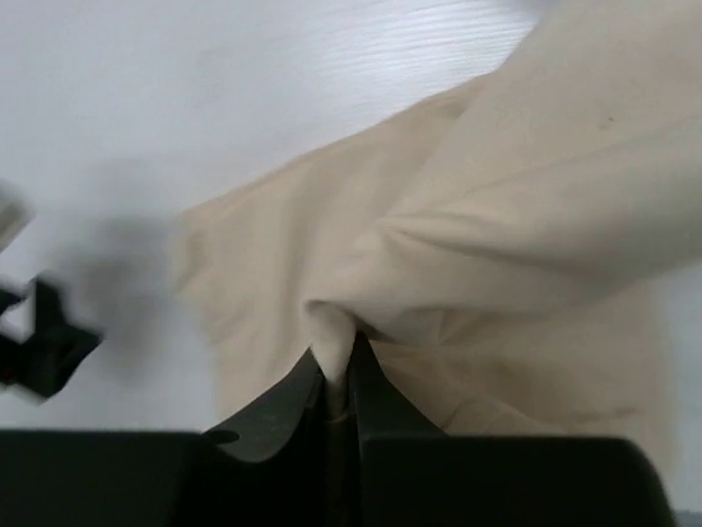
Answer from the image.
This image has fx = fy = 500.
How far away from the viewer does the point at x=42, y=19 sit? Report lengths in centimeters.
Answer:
Around 44 centimeters
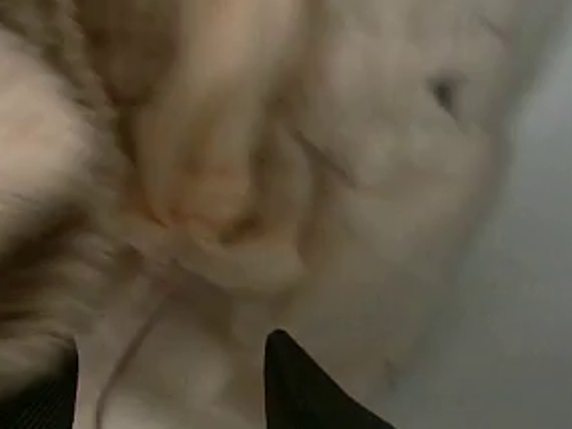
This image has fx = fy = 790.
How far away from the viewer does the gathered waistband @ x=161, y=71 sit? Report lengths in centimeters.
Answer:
Around 16 centimeters
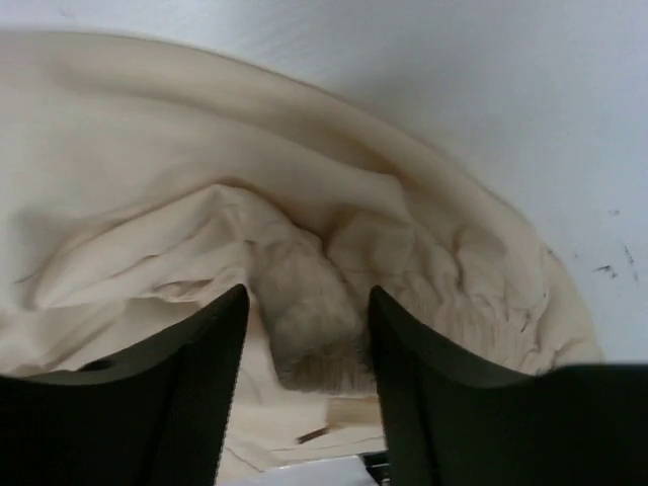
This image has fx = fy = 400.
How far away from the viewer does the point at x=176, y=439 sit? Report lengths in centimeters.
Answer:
Around 8 centimeters
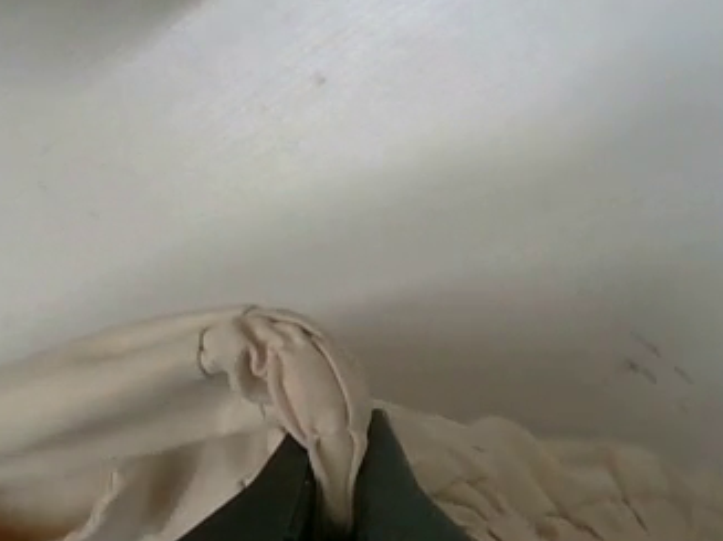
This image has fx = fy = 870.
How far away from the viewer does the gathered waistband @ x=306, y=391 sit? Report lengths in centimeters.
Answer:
Around 14 centimeters
